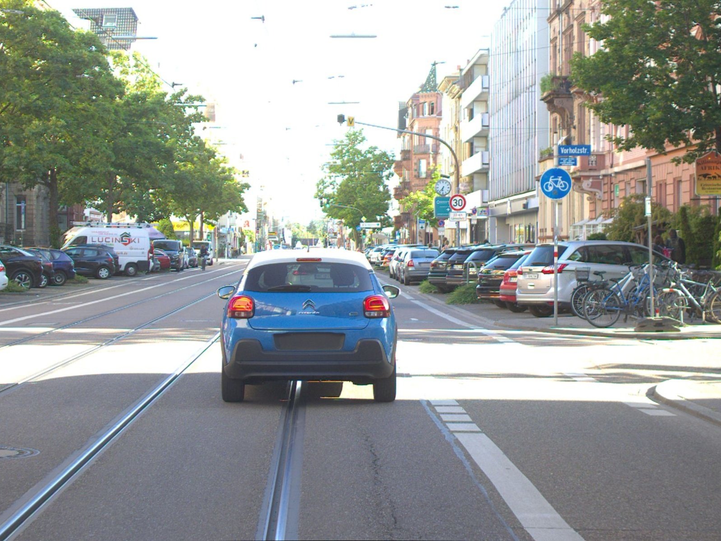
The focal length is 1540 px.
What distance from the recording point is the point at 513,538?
811 centimetres

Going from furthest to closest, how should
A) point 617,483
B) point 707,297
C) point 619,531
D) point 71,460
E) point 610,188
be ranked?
point 610,188 → point 707,297 → point 71,460 → point 617,483 → point 619,531

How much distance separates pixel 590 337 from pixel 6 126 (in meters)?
25.3

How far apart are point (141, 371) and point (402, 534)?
10569 mm

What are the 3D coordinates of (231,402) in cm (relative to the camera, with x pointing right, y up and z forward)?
(-125, -127, 1499)

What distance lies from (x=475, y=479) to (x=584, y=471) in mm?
947

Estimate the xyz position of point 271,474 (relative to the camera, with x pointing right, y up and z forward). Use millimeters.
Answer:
(-602, -1359, 10374)

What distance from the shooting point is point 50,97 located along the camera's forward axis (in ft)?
161

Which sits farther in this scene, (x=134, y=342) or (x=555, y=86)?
(x=555, y=86)

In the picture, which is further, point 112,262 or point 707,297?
point 112,262

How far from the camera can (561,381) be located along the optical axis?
17.7 meters

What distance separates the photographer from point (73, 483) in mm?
10011

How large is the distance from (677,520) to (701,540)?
0.58 meters

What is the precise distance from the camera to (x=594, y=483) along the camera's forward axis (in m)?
10.1

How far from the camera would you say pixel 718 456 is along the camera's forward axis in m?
11.5

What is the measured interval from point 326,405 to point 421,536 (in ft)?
21.3

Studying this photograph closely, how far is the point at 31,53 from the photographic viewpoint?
52.0 metres

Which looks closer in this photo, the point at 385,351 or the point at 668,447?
the point at 668,447

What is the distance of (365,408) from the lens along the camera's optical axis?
48.0 ft

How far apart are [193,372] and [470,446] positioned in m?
7.50

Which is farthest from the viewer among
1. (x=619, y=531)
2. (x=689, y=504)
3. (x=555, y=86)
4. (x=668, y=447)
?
(x=555, y=86)

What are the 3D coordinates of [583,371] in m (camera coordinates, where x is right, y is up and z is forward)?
(2.74, -1.24, 19.04)

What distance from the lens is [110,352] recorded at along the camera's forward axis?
2185cm
